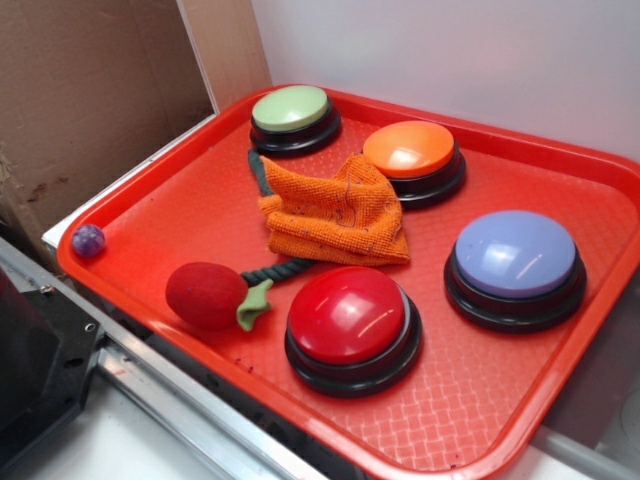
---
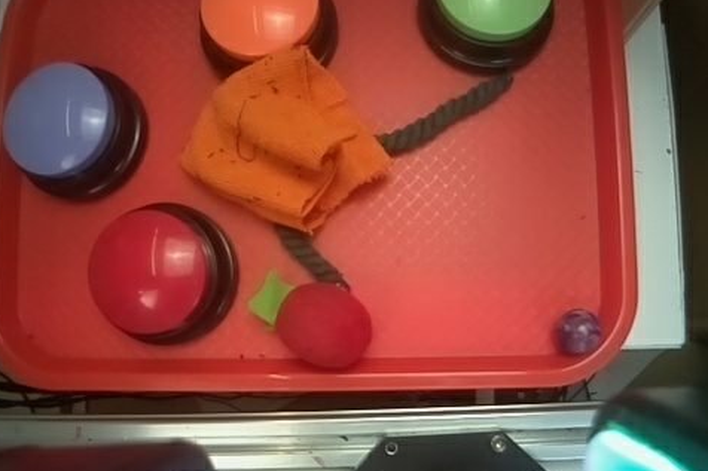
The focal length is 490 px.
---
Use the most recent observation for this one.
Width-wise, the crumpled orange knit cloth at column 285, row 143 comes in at 4 inches.
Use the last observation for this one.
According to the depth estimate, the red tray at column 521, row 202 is 12 inches from the camera.
